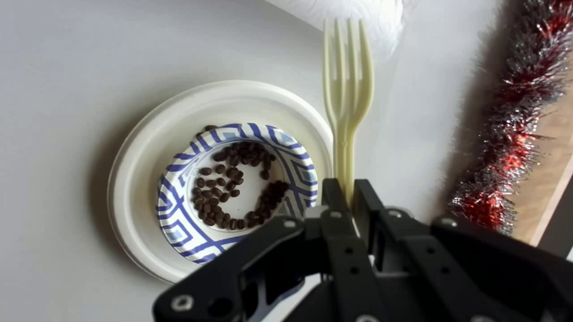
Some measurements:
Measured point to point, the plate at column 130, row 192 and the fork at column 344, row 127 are 19.7 cm apart.
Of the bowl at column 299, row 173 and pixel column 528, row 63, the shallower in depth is the bowl at column 299, row 173.
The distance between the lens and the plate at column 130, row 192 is 27.7 cm.
